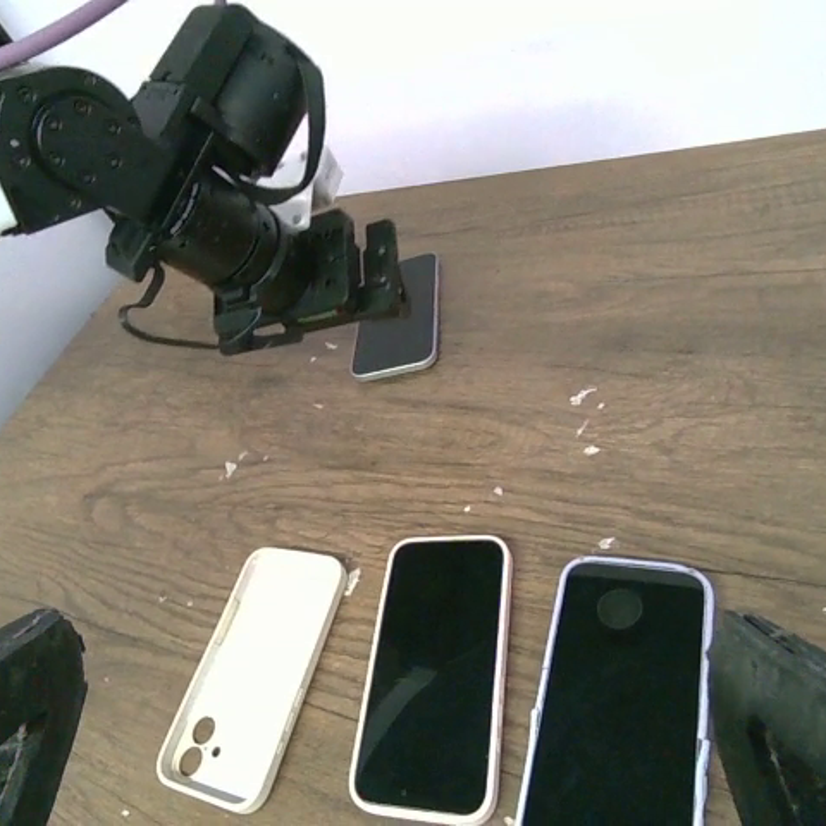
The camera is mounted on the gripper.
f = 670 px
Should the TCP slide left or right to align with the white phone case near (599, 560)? Right.
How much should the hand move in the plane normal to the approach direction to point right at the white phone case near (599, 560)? Right 0.114m, down 0.157m.
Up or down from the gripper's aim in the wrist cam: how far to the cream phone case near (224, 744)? Down 0.268m.
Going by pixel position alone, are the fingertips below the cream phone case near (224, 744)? No.
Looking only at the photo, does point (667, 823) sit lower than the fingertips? Yes.
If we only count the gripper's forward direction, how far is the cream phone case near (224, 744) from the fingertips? 0.197m.
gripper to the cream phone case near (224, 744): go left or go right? Left.
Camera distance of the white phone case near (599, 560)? 0.367m.
